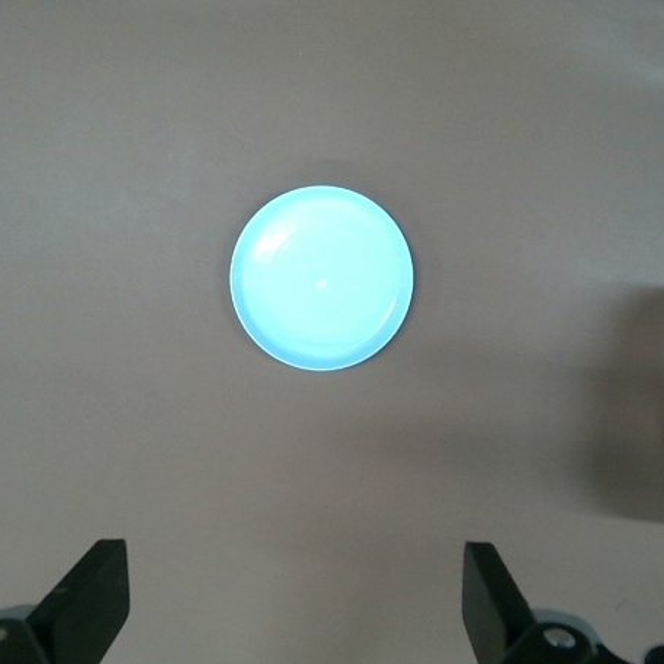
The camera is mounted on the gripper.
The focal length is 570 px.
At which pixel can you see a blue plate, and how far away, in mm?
[320, 276], 590 millimetres
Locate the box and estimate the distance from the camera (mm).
no box visible
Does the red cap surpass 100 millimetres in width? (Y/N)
no red cap in view
